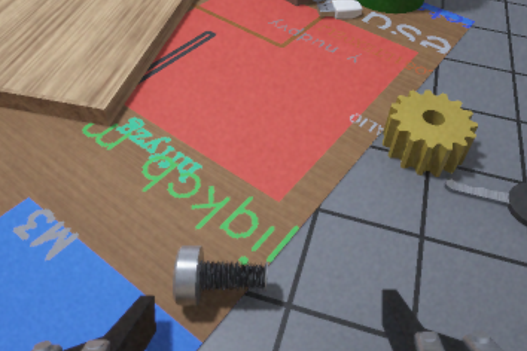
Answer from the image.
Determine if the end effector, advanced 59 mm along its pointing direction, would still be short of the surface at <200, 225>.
no
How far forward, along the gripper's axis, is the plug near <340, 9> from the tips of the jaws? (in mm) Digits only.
179
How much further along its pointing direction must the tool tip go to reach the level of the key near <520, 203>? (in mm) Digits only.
58
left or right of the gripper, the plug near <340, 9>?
right
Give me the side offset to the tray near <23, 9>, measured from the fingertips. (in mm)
180 left
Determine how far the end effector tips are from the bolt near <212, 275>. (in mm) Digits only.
25
